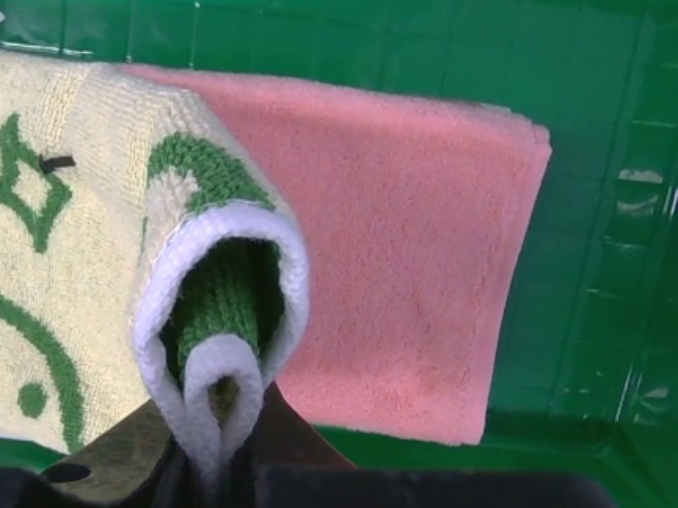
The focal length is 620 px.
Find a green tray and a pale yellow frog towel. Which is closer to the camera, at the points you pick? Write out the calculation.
Green tray: pixel (589, 21), depth ≈ 26.1 cm
Pale yellow frog towel: pixel (41, 245), depth ≈ 19.3 cm
Comparison: 19.3 < 26.1
Closer to the camera: pale yellow frog towel
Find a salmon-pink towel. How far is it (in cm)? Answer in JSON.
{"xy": [411, 193], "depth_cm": 23.1}
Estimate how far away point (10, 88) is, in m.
0.188
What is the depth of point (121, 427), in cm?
9.2
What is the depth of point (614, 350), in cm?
29.2
